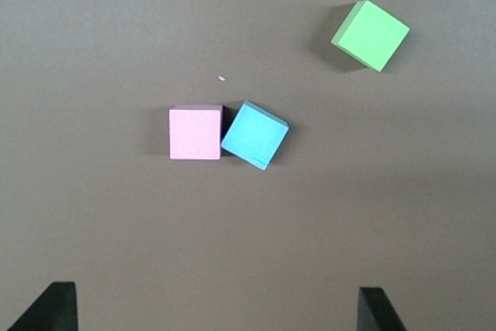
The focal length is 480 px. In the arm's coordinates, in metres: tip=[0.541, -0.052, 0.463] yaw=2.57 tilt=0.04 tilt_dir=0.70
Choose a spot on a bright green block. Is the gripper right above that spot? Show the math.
Bright green block: pixel (372, 35)
Where the gripper would land: (244, 138)
Gap right in the image ≈ 0.150 m
Gap up in the image ≈ 0.119 m
Image right, in the arm's axes = (cos(yaw), sin(yaw)) = (cos(2.57), sin(2.57)) = (-0.841, 0.541)
Image up, in the arm's axes = (-sin(yaw), cos(yaw)) = (-0.541, -0.841)
Move = gap right × image right + gap up × image up = 0.150 × (-0.841, 0.541) + 0.119 × (-0.541, -0.841) = (-0.191, -0.019) m
New position = tip + move = (0.541, -0.052) + (-0.191, -0.019) = (0.350, -0.071) m
Distance to move = √((-0.191)² + (-0.019)²) = 0.192 m
Lined up (within 0.02 m)? 0.192 ≥ 0.02, so no
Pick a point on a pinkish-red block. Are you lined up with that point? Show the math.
Pinkish-red block: pixel (196, 125)
Where the gripper would land: (244, 138)
Gap right in the image ≈ -0.056 m
Gap up in the image ≈ 0.017 m
Image right, in the arm's axes = (cos(yaw), sin(yaw)) = (cos(2.57), sin(2.57)) = (-0.841, 0.541)
Image up, in the arm's axes = (-sin(yaw), cos(yaw)) = (-0.541, -0.841)
Move = gap right × image right + gap up × image up = -0.056 × (-0.841, 0.541) + 0.017 × (-0.541, -0.841) = (0.038, -0.045) m
New position = tip + move = (0.541, -0.052) + (0.038, -0.045) = (0.579, -0.097) m
Distance to move = √(0.038² + (-0.045)²) = 0.059 m
Lined up (within 0.02 m)? 0.059 ≥ 0.02, so no
